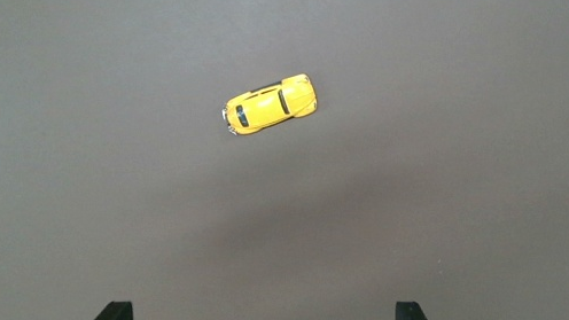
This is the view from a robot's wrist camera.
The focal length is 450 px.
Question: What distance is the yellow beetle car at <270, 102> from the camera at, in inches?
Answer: 19.8 in.

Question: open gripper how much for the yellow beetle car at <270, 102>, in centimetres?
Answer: 4.5 cm.

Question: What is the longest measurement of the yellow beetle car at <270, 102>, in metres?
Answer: 0.108 m.

